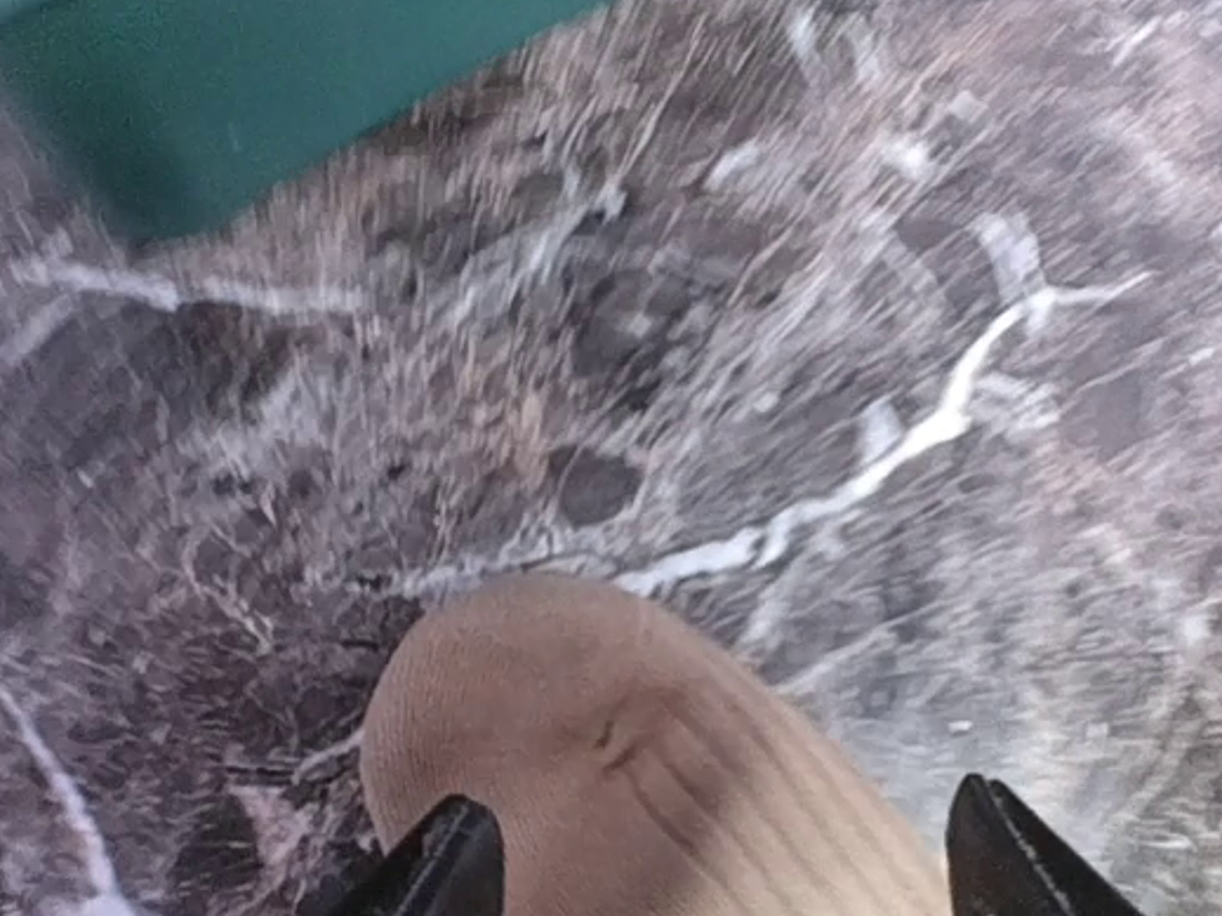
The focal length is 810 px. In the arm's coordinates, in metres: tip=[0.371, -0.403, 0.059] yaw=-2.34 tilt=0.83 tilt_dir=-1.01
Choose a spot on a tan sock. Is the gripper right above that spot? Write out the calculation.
Tan sock: at (688, 825)
Going straight down, the gripper lands at: (660, 793)
Offset right in the picture ≈ 0.005 m
Offset up in the picture ≈ -0.006 m
Picture right, in the arm's axes = (cos(yaw), sin(yaw)) = (cos(-2.34), sin(-2.34)) = (-0.696, -0.718)
Picture up, in the arm's axes = (-sin(yaw), cos(yaw)) = (0.718, -0.696)
Move = offset right × picture right + offset up × picture up = 0.005 × (-0.696, -0.718) + (-0.006) × (0.718, -0.696) = (-0.008, 0.001) m
Target = tip + move = (0.371, -0.403) + (-0.008, 0.001) = (0.363, -0.402) m
Length of the move = √((-0.008)² + 0.001²) = 0.008 m
Lined up (within 0.02 m)? 0.008 < 0.02, so yes
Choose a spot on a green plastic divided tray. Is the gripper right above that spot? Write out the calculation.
Green plastic divided tray: at (206, 10)
Going straight down, the gripper lands at: (660, 793)
Offset right in the picture ≈ -0.080 m
Offset up in the picture ≈ 0.101 m
Picture right, in the arm's axes = (cos(yaw), sin(yaw)) = (cos(-2.34), sin(-2.34)) = (-0.696, -0.718)
Picture up, in the arm's axes = (-sin(yaw), cos(yaw)) = (0.718, -0.696)
Move = offset right × picture right + offset up × picture up = -0.080 × (-0.696, -0.718) + 0.101 × (0.718, -0.696) = (0.128, -0.013) m
Target = tip + move = (0.371, -0.403) + (0.128, -0.013) = (0.499, -0.416) m
Length of the move = √(0.128² + (-0.013)²) = 0.129 m
Lined up (within 0.02 m)? 0.129 ≥ 0.02, so no
